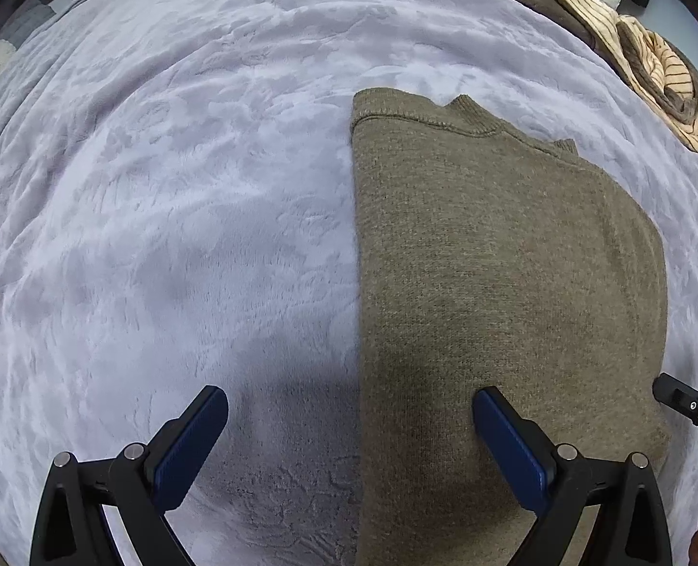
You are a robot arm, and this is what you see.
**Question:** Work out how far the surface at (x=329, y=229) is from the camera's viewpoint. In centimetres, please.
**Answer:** About 15.1 cm

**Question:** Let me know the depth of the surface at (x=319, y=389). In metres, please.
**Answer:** About 0.131 m

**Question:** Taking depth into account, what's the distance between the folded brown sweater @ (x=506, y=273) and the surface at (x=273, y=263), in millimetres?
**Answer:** About 124 mm

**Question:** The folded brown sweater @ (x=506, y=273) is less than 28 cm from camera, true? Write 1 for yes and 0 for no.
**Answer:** 1

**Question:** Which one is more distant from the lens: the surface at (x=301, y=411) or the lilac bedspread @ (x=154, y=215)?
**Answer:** The lilac bedspread @ (x=154, y=215)

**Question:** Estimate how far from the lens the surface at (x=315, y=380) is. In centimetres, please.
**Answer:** About 13.2 cm

